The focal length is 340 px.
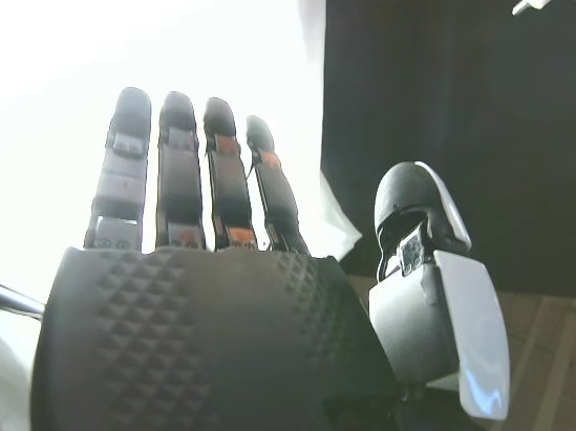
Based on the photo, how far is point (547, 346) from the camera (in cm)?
167.2

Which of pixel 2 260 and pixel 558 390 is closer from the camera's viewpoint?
pixel 2 260

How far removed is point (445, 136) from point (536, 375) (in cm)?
161.8

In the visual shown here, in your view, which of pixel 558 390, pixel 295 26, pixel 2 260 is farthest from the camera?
pixel 558 390

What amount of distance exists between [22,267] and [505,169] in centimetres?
88.7

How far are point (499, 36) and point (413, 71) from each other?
17.7 centimetres

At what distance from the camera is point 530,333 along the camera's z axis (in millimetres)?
1764

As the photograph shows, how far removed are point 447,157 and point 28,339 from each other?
0.814m

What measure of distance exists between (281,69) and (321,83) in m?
0.101

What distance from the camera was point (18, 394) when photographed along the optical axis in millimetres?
407

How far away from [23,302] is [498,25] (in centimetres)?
88.5

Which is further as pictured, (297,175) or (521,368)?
(521,368)

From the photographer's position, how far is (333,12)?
2.019 feet

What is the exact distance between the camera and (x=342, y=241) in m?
0.763

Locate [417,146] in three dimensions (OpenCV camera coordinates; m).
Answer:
(0.291, -0.156, 0.750)

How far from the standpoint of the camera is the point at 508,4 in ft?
2.045

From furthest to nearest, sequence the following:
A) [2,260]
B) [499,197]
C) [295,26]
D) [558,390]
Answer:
[558,390], [499,197], [295,26], [2,260]

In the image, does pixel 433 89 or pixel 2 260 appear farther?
pixel 433 89

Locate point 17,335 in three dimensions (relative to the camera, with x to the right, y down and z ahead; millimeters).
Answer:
(-309, 136, 367)

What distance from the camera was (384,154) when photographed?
753mm

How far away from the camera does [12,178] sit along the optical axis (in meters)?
0.336

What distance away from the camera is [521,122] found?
0.690 metres

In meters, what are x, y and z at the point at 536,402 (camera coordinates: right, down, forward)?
(1.231, 0.923, 1.518)
